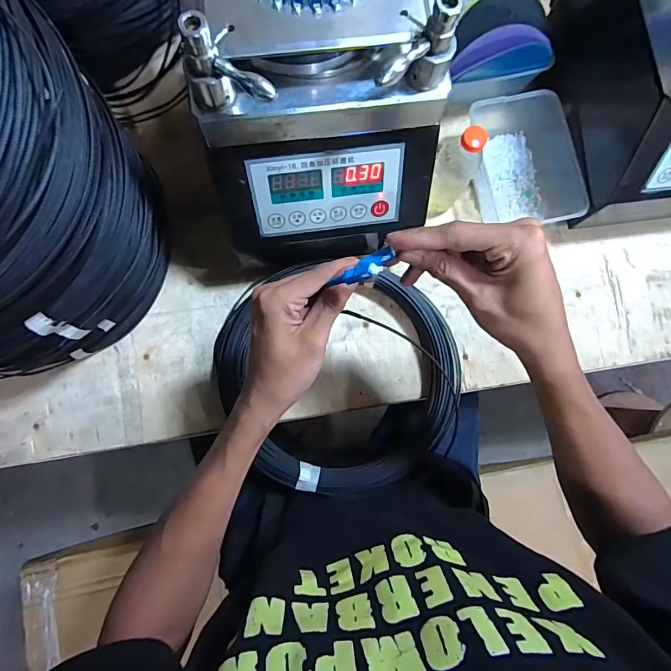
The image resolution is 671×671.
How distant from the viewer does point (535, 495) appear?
0.653m

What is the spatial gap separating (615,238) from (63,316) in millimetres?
696

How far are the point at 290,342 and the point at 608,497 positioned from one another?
29.8 cm

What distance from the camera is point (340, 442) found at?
1.330 m

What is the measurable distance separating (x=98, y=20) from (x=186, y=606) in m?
0.667

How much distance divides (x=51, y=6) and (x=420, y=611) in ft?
2.348

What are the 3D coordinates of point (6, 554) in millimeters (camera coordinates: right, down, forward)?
(-994, 661, 1238)

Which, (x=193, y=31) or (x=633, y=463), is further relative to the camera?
(x=633, y=463)

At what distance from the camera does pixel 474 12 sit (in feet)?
1.685

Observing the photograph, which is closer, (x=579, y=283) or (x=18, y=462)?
(x=18, y=462)

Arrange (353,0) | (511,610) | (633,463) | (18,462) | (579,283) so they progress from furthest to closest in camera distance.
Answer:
(579,283), (18,462), (633,463), (353,0), (511,610)

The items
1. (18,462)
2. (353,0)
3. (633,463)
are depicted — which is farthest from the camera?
(18,462)

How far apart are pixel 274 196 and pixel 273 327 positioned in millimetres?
172

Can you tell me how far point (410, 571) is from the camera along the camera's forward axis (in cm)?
31.8

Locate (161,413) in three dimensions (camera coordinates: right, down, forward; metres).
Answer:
(-0.224, 0.100, 0.527)

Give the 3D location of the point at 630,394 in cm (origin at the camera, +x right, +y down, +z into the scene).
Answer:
(97.0, 19.5, 134.6)

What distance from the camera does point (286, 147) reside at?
37.7cm

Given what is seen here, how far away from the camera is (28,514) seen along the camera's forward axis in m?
1.226

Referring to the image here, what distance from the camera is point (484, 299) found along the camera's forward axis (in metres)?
0.283

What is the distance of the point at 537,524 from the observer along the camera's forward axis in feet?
2.096

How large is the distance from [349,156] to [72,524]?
1437 millimetres

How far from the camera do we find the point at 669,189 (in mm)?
476

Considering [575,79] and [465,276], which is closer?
[465,276]
